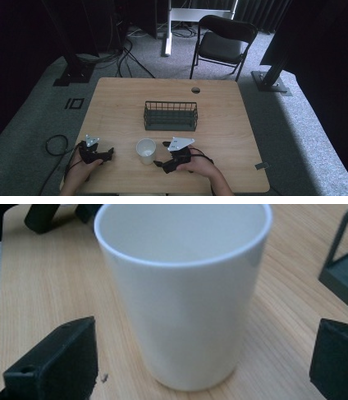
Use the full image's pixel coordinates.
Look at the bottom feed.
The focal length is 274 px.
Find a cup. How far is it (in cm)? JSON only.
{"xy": [185, 276], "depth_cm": 9.9}
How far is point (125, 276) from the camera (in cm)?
10.9
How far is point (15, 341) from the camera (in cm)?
20.7
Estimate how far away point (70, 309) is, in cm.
22.7
